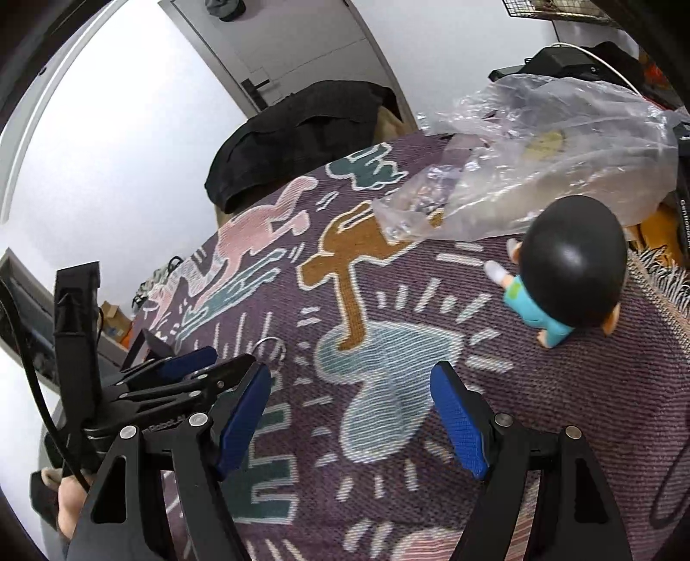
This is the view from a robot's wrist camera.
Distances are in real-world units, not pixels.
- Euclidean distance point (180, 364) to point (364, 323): 6.7 inches
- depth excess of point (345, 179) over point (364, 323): 6.1 inches
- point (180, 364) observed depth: 7.9 inches
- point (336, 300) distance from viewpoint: 9.5 inches
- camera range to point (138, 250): 61.1 inches
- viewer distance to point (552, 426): 4.0 inches
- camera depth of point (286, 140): 20.6 inches
